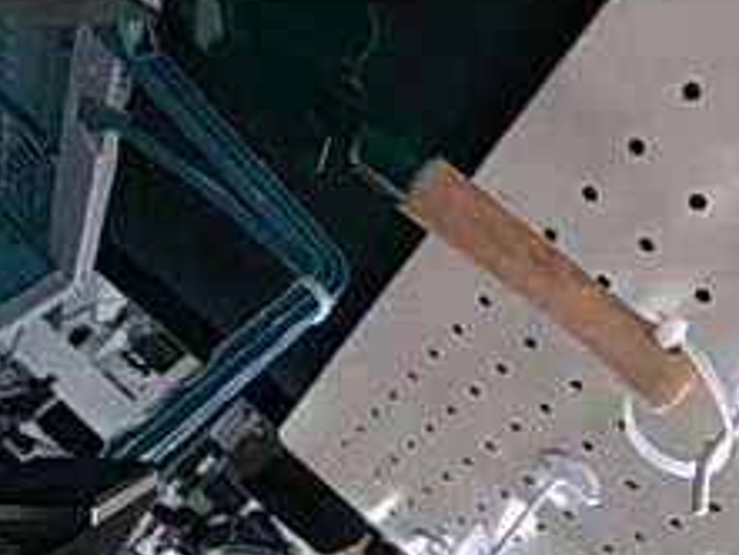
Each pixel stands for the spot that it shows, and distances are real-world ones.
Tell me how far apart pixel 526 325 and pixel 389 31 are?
0.474ft

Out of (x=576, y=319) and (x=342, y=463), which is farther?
(x=342, y=463)

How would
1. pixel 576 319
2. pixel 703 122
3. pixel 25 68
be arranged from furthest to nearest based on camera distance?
pixel 25 68
pixel 703 122
pixel 576 319

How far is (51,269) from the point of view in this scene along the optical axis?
1.337 feet

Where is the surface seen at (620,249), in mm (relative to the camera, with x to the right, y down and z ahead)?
(97, -11, 269)

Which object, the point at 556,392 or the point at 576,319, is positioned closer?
the point at 576,319

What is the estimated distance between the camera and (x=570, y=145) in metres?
0.257

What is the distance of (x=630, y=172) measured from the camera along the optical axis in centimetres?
24.7

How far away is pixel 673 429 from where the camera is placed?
308 millimetres

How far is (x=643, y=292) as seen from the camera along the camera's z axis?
0.900 feet

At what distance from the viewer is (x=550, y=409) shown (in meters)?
0.355

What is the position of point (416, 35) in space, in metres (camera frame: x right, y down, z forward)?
(0.020, -0.103, 0.304)

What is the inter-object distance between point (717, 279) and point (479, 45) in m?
0.132

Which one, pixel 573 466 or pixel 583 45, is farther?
pixel 573 466

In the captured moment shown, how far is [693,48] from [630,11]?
2.3 centimetres

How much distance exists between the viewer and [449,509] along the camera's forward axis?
0.469 metres

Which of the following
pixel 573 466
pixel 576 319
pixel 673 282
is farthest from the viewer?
pixel 573 466

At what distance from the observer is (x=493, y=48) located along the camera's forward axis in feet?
0.936

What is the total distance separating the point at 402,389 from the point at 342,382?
0.050 meters

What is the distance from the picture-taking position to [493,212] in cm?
18.7

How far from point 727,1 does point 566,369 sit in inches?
7.14

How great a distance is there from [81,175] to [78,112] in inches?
1.48

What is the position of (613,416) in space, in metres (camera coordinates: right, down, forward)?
(0.113, 0.065, 0.326)
